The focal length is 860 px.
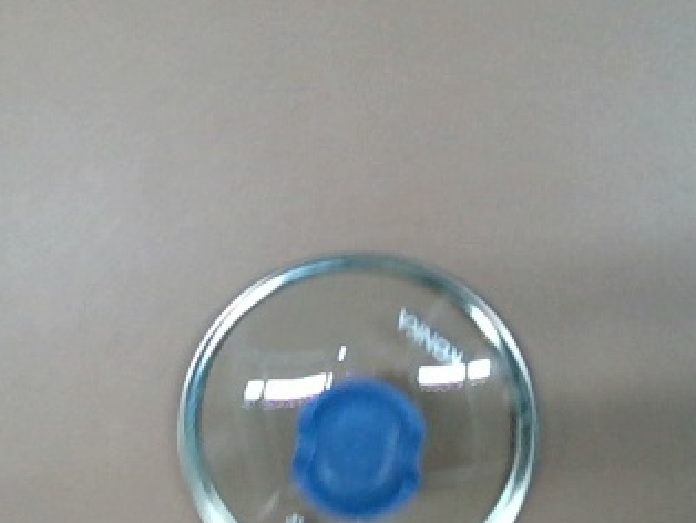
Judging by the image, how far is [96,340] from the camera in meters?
0.419

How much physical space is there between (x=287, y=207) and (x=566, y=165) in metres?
0.134

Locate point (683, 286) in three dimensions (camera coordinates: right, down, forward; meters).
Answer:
(0.157, 0.013, 0.423)

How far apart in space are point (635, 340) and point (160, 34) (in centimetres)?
27.2

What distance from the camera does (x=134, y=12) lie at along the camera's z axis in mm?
420

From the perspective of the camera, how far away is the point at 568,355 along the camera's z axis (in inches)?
16.61

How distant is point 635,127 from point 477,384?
141 millimetres

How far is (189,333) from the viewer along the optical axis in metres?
0.419

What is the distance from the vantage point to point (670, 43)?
1.388 ft

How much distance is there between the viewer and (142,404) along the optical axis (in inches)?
16.49

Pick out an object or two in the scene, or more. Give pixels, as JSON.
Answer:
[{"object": "glass lid", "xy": [360, 431]}]

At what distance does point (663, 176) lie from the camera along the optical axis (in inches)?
16.65

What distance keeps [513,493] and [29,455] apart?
0.791 ft

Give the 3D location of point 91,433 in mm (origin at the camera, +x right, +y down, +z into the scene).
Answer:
(-129, 87, 418)

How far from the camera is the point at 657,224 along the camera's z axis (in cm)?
42.3
